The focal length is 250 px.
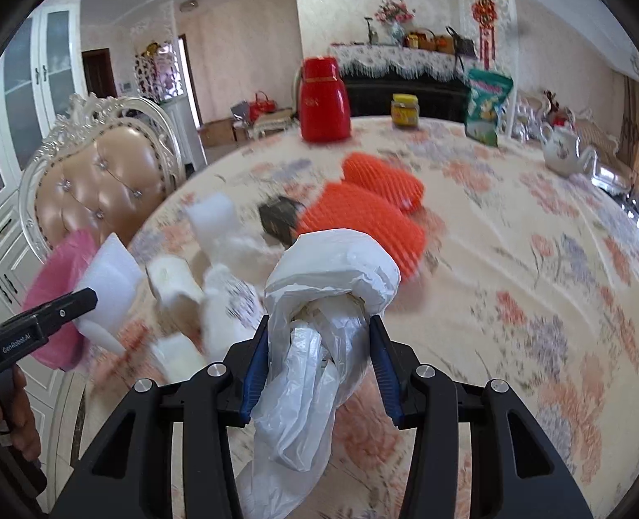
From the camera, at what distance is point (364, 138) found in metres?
0.624

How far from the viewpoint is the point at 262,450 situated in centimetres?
7.5

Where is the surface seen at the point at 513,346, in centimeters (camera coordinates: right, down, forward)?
(18.3, 8.2, 17.8)

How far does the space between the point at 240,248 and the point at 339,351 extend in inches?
6.96

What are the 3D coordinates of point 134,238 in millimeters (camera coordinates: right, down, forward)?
(-338, -39, 374)

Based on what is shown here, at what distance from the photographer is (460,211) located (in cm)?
34.4

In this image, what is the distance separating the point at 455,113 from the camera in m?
1.955

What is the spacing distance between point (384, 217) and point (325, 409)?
0.180 metres

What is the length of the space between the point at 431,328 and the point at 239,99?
425.8 centimetres

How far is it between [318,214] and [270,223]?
0.095m

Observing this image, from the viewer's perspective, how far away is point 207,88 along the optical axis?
309.7cm

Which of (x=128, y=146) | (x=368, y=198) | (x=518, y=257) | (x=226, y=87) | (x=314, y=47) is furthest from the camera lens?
(x=226, y=87)

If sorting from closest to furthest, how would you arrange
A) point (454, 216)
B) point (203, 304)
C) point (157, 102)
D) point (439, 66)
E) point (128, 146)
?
1. point (203, 304)
2. point (454, 216)
3. point (128, 146)
4. point (439, 66)
5. point (157, 102)

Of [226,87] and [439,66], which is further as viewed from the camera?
[226,87]

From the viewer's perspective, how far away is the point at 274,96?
3.299 meters

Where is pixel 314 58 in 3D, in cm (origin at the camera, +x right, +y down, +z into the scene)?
(-1.3, -50.4, 49.2)

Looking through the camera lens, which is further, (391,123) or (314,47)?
(314,47)

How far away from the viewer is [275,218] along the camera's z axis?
30.2 centimetres

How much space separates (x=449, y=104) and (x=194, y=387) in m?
2.721

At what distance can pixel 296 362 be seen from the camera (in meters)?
0.091

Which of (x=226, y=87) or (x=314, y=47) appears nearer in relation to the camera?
(x=314, y=47)

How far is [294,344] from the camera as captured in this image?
0.313ft

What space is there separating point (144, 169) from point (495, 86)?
3.309 feet
